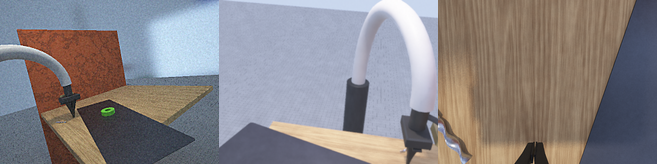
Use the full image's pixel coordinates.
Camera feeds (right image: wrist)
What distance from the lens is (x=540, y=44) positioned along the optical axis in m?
0.103

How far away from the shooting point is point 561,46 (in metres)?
0.103

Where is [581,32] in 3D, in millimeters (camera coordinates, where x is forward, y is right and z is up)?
(102, 22, 32)

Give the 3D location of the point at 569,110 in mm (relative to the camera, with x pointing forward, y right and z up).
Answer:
(109, 15, -20)

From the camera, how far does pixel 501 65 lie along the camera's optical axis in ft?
0.346

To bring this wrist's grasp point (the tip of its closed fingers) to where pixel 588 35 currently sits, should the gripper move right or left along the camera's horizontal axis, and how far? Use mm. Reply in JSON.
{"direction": "right", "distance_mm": 34}

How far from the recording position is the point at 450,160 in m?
0.115

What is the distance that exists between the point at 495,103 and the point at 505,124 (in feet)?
0.055

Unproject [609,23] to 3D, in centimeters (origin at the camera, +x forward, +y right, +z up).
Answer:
(10.1, 4.0, 3.8)

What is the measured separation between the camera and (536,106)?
0.358 ft

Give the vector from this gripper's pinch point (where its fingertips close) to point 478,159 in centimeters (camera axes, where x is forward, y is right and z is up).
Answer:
(0.8, -4.2, -1.3)

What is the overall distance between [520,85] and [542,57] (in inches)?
0.97

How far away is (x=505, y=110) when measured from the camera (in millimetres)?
110

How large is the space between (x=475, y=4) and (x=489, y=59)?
0.035m

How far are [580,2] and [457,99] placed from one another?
4.10 inches

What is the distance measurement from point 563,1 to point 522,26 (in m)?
0.030

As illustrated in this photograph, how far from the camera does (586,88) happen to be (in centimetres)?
10.7

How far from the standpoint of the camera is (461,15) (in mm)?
101

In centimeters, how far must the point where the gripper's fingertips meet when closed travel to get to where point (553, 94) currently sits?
3.6

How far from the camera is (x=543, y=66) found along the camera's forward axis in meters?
0.105

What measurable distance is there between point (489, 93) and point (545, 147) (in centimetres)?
5.5
